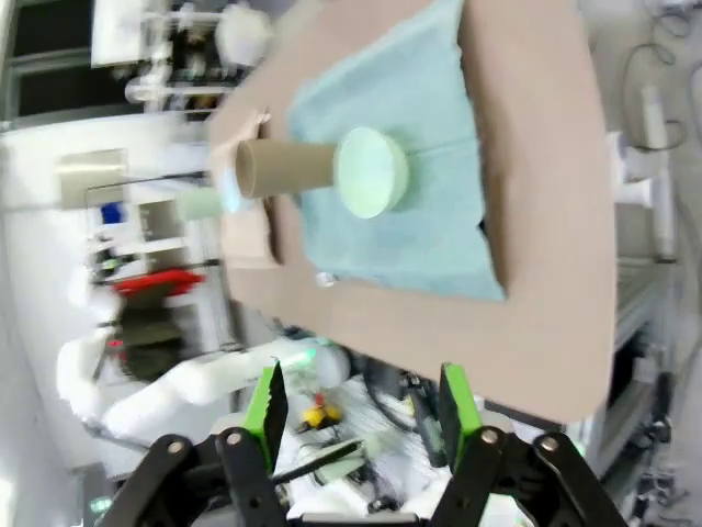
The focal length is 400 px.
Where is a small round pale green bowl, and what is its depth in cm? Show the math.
Pixel: (371, 169)
Endpoints: (371, 129), (371, 217)
Span in the image = 217 − 129 = 88 px
True span ≈ 11.1 cm
Depth = focal length × true span ÷ span in the image = 400 × 11.1 ÷ 88 = 50.5 cm
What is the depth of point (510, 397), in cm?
43.0
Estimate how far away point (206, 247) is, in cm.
435.8
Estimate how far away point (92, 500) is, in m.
3.073
